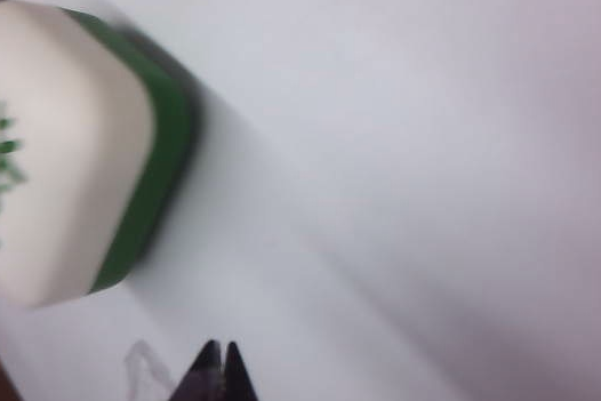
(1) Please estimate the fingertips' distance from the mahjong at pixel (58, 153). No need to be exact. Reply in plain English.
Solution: From the fingertips, the distance to the mahjong at pixel (58, 153) comes to 0.10m.
